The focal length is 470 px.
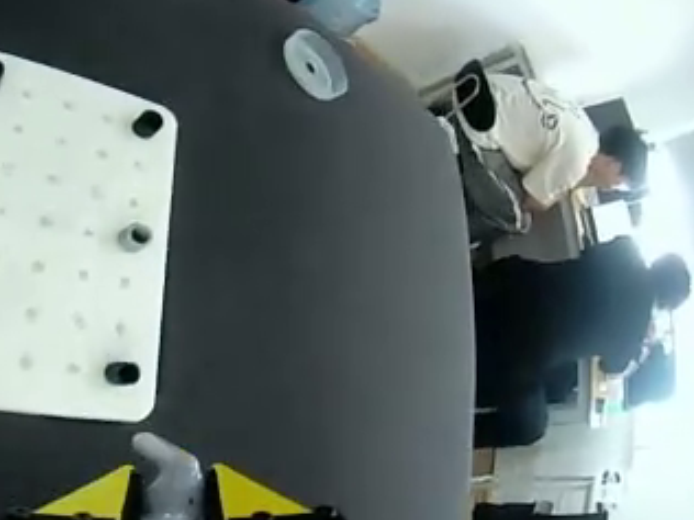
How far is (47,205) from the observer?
0.531 feet

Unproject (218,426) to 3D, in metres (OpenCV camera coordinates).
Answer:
(-0.061, 0.083, 0.213)

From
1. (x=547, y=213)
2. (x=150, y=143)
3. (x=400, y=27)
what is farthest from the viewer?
(x=400, y=27)

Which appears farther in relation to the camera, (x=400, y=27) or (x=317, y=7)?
(x=400, y=27)

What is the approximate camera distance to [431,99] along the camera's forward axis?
2.44 metres

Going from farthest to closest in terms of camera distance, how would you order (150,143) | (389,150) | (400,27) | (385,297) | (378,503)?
(400,27), (389,150), (385,297), (378,503), (150,143)

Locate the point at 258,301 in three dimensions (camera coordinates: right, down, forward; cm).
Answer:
(-4.9, 2.3, 25.1)

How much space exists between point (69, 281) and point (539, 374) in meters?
1.54

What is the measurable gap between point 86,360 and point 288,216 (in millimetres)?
158

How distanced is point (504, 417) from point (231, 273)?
1.56m

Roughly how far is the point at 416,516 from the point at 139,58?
15.49 inches

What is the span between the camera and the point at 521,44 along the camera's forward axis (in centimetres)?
206.2

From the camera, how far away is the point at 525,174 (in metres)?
1.59

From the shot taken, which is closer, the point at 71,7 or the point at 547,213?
the point at 71,7

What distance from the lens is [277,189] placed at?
28.5 cm

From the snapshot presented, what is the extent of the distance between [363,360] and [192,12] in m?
0.26

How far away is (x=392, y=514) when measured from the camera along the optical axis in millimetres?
323

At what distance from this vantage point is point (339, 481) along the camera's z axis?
27.9 centimetres

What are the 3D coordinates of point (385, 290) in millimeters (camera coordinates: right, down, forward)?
(30, 23, 360)

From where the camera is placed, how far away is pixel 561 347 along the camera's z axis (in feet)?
4.56

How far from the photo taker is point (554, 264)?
151.1 centimetres

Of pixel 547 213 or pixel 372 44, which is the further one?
pixel 372 44

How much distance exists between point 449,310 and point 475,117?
1.24 metres
